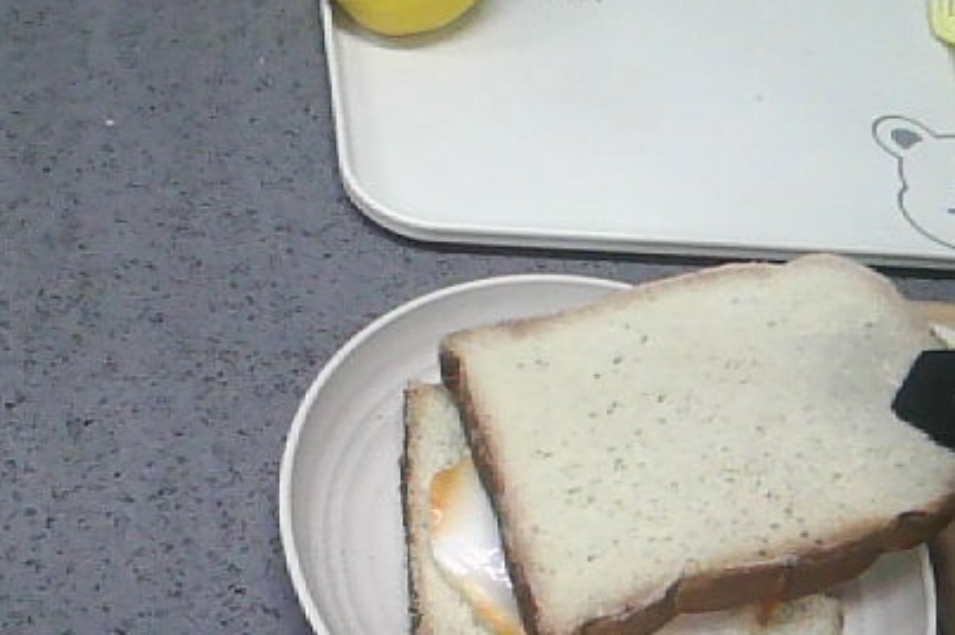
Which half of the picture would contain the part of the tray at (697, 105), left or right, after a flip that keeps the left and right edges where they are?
right

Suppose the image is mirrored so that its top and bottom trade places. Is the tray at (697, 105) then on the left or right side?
right

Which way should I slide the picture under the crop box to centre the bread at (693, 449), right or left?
left

